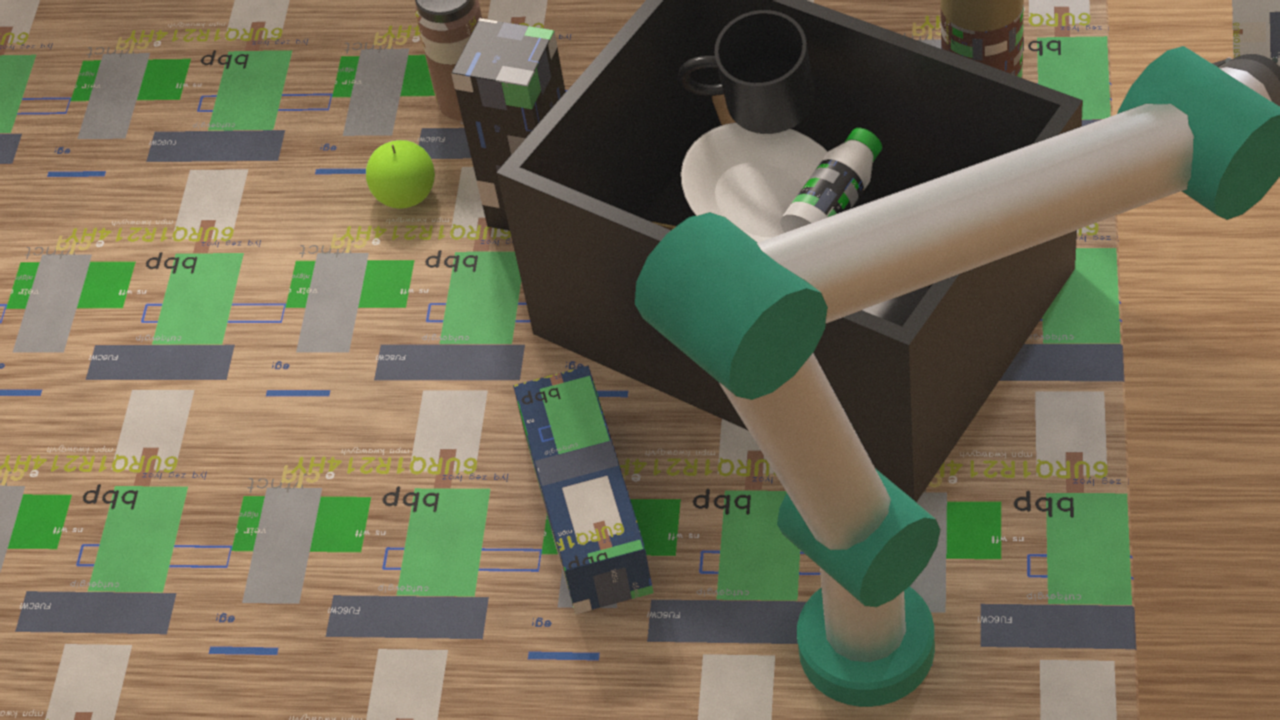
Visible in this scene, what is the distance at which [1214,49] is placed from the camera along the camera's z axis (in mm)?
3423

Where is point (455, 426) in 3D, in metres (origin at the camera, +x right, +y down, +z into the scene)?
(-0.166, 0.060, 2.240)

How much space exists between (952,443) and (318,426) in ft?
1.87

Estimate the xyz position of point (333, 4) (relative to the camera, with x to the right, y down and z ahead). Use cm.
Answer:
(-32.0, -37.1, 260.4)

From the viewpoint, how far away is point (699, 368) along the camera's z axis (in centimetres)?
217.2

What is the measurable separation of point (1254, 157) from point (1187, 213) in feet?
5.22

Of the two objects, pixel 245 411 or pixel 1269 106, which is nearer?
pixel 1269 106

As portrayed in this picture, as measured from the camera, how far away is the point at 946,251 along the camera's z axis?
1.62 m

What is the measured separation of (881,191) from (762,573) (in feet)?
1.40

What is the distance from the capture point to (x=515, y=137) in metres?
2.27

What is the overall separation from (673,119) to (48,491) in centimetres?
66.8

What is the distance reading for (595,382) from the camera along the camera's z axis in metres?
2.25

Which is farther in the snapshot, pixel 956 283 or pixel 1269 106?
pixel 956 283

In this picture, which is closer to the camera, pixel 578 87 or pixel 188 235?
pixel 578 87

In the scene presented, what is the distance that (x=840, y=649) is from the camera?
200.3cm

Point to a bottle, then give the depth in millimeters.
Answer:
(834, 181), 2135 millimeters

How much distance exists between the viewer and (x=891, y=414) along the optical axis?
2.05 m

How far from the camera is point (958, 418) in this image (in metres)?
2.15
